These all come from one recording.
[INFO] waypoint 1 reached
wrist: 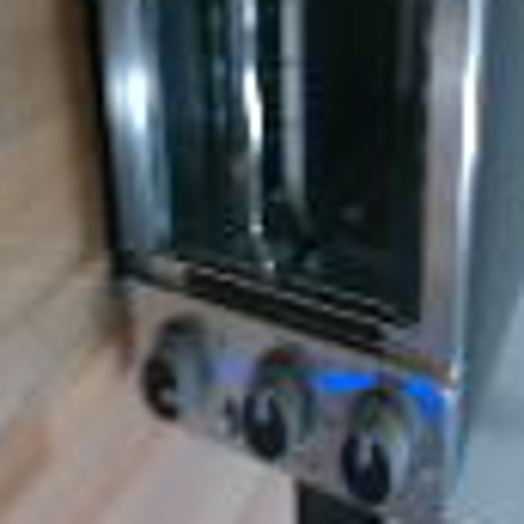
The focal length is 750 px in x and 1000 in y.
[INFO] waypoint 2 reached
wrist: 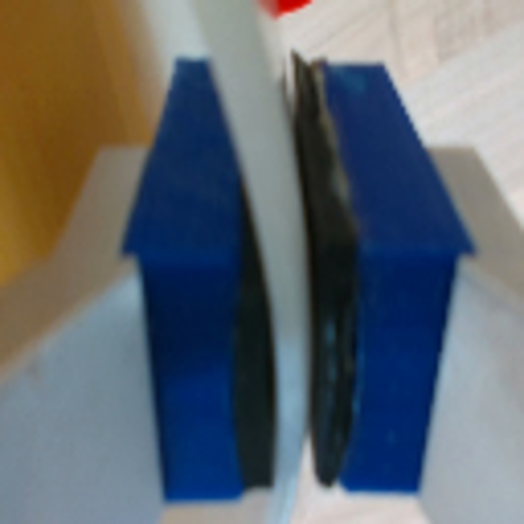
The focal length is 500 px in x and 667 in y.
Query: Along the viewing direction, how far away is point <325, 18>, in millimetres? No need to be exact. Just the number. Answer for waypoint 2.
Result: 294
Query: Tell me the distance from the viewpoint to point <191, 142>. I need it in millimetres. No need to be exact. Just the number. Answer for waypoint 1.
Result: 486
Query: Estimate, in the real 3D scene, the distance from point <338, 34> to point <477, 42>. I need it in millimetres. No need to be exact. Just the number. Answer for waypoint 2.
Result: 78
